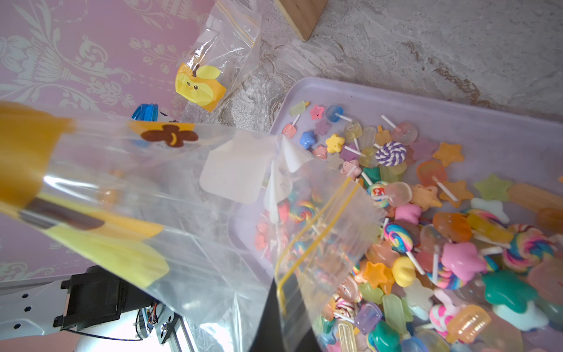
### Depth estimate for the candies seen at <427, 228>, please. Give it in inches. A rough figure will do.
About 6 inches

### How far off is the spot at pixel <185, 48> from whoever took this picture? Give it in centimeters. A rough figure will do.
About 56 centimeters

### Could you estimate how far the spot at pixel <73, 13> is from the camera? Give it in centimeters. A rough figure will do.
About 41 centimeters

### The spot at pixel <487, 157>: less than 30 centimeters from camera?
Yes

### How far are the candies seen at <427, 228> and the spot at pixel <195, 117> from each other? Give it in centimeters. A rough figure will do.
About 52 centimeters

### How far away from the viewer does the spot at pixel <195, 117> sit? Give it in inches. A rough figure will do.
About 20 inches

